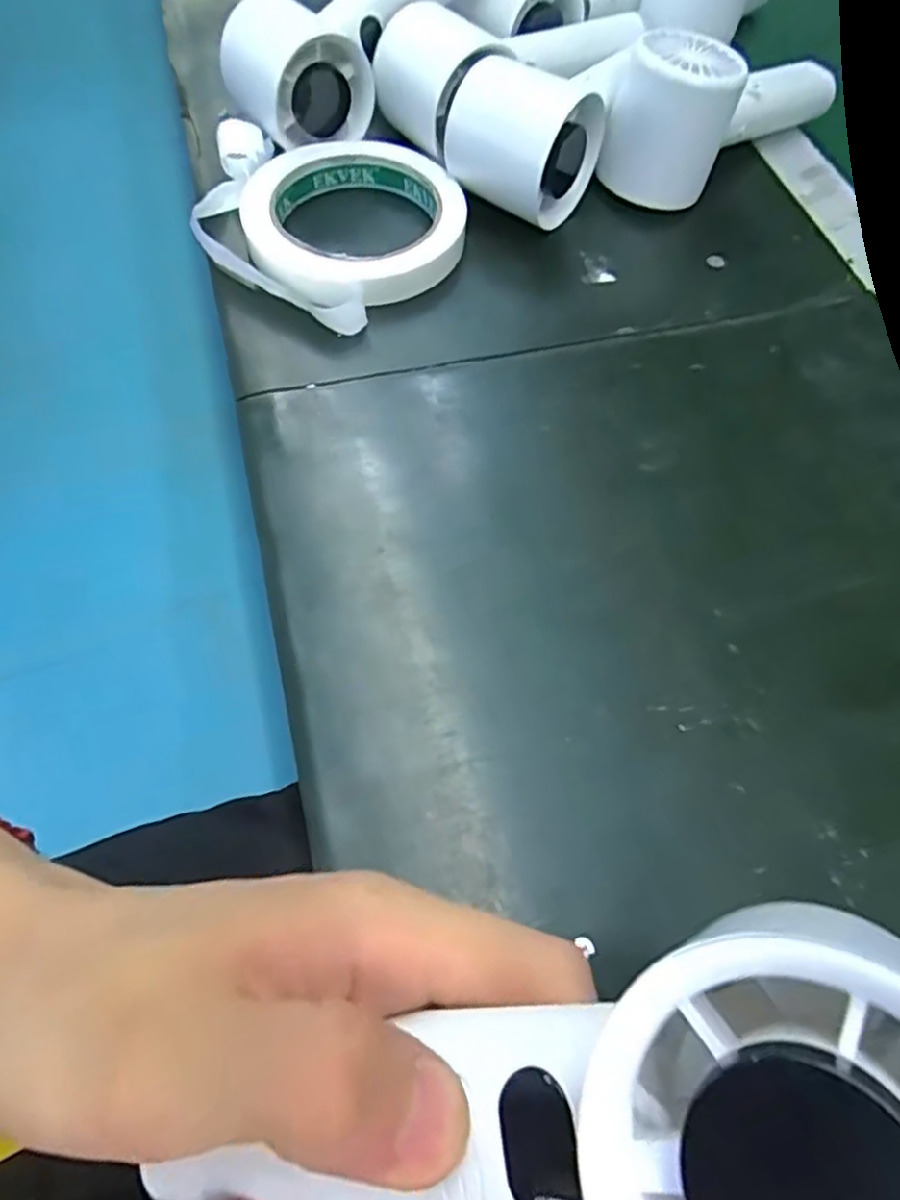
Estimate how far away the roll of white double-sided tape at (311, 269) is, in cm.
33.3
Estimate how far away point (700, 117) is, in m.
0.333
